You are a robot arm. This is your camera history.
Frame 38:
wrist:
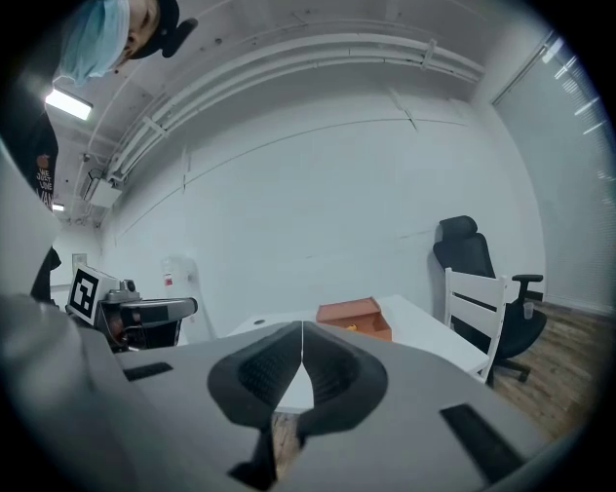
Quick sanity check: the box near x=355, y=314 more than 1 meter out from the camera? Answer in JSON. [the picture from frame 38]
{"value": false}
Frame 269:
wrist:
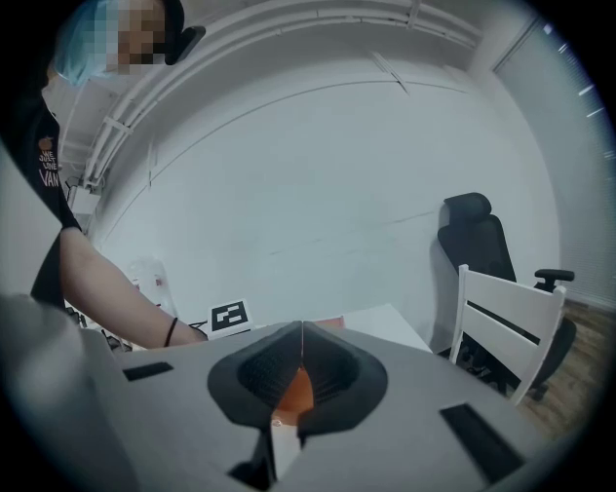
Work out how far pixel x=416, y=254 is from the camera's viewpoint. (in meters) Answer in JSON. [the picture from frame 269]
{"value_m": 0.72}
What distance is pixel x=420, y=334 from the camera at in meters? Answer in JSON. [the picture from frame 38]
{"value_m": 0.36}
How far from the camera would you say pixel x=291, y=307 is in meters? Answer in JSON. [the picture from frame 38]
{"value_m": 1.08}
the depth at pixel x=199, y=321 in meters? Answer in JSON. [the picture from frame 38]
{"value_m": 1.12}
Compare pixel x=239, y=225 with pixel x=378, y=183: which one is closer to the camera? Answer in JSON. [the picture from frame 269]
{"value": "pixel x=378, y=183"}
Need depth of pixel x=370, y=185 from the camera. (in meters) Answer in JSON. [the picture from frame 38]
{"value_m": 1.02}
